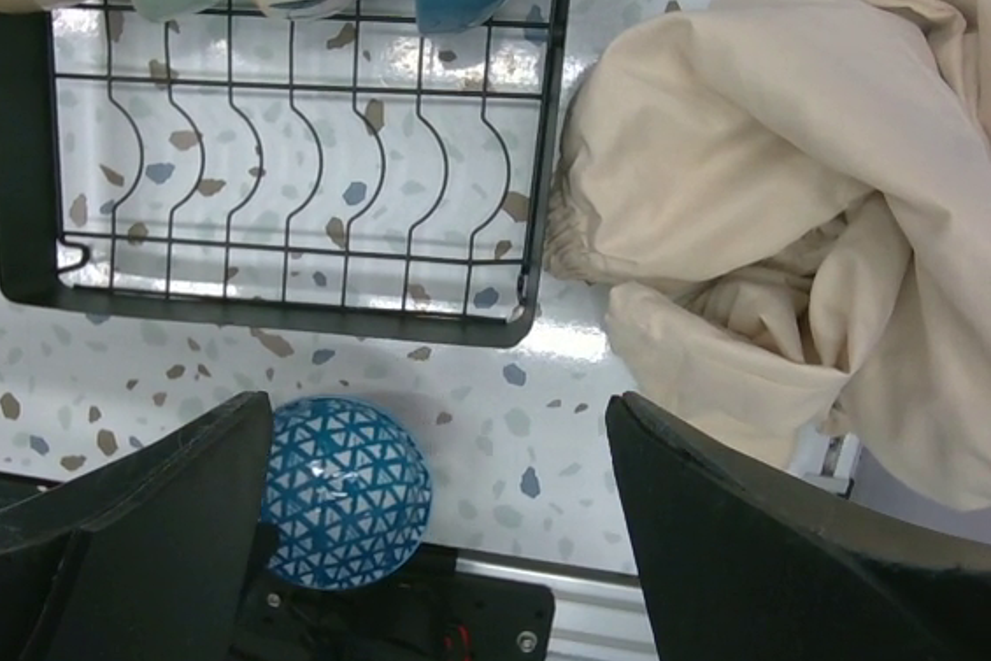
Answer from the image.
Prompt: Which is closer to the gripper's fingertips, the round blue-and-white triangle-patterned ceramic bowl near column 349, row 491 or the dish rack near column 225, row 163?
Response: The round blue-and-white triangle-patterned ceramic bowl.

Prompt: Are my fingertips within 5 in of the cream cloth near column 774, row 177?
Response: No.

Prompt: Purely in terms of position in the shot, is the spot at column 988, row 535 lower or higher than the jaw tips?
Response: Lower.

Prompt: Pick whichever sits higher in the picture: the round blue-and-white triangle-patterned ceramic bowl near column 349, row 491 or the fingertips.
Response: The fingertips.

